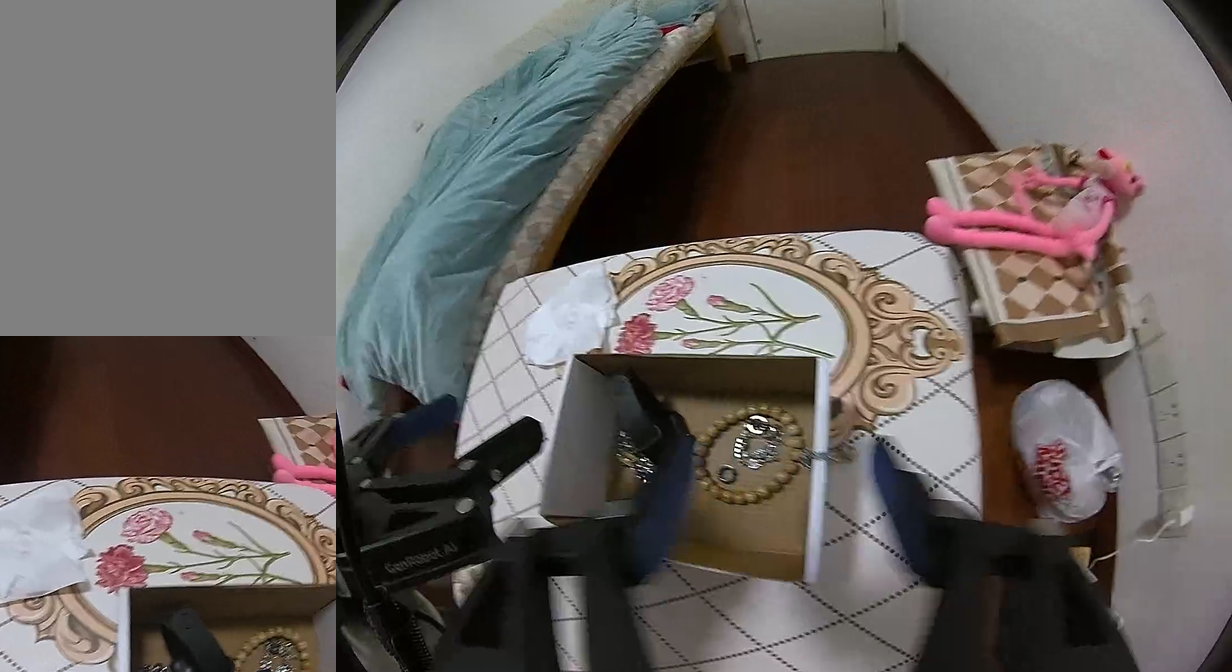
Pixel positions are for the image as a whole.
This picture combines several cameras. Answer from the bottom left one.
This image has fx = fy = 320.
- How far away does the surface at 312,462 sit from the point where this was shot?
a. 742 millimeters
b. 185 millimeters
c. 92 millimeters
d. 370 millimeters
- a. 742 millimeters
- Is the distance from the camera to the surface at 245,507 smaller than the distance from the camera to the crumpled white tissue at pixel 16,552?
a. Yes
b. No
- b. No
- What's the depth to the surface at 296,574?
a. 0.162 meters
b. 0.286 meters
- b. 0.286 meters
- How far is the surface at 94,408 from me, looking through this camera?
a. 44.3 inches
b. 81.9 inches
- a. 44.3 inches
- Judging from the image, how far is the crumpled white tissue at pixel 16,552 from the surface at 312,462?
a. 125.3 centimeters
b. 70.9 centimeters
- b. 70.9 centimeters
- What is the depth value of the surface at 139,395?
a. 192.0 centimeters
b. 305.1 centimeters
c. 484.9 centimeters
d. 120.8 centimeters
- d. 120.8 centimeters
